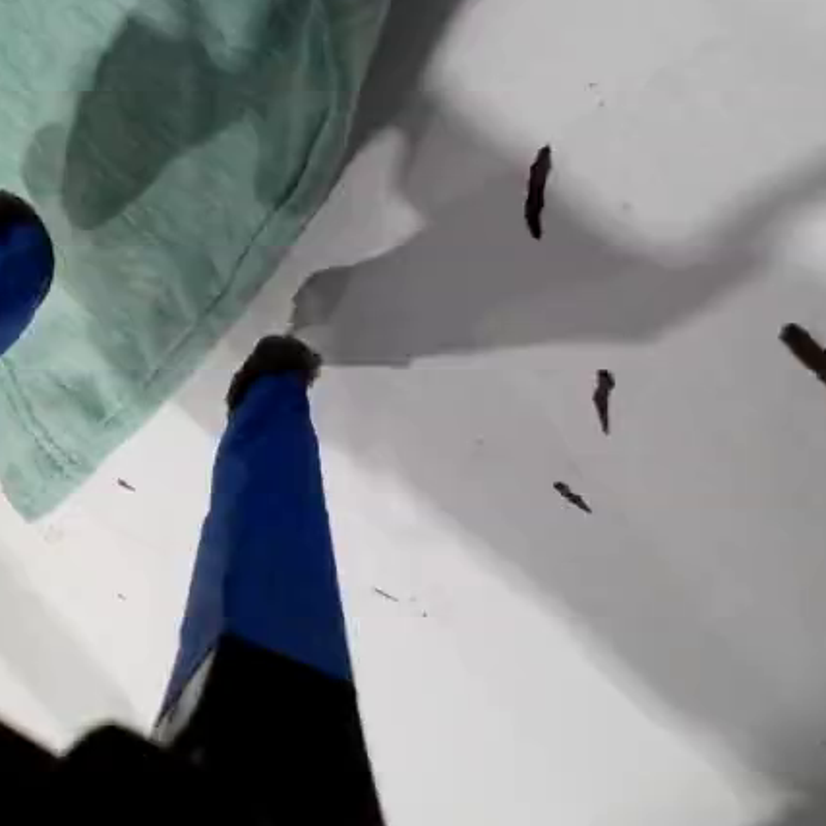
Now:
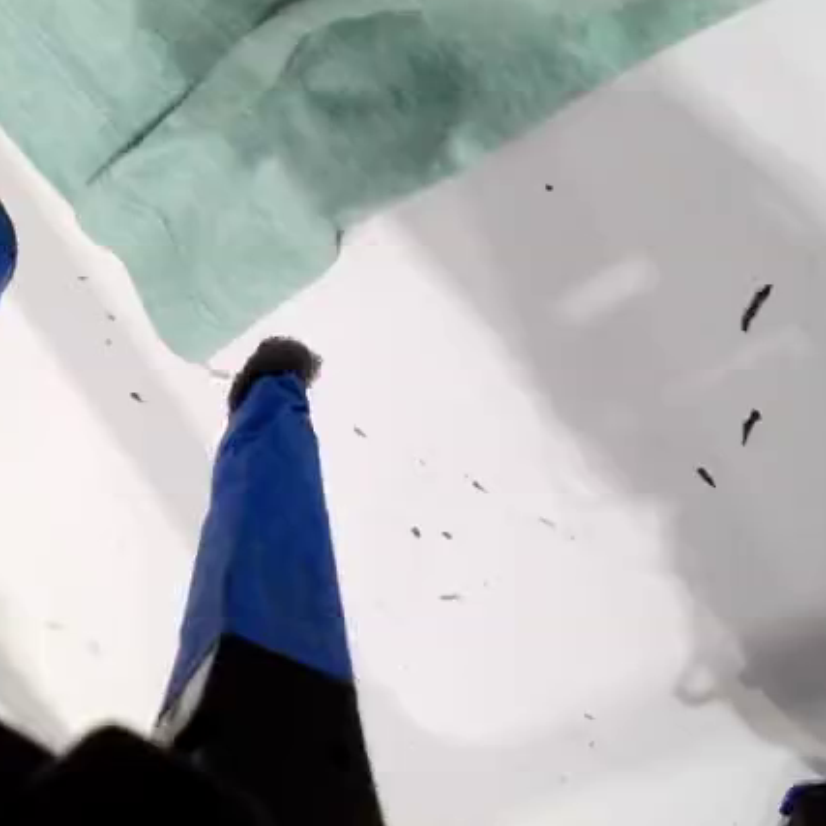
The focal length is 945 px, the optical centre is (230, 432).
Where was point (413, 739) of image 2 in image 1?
out of view
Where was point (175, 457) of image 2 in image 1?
out of view
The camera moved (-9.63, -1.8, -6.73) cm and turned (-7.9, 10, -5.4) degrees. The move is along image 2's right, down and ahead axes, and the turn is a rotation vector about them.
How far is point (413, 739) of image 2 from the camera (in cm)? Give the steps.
Match in image 1: out of view, so can't triangulate
Depth by eye ≈ 32.9 cm
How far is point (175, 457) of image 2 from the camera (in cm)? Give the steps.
Match in image 1: out of view, so can't triangulate
Depth by eye ≈ 29.3 cm
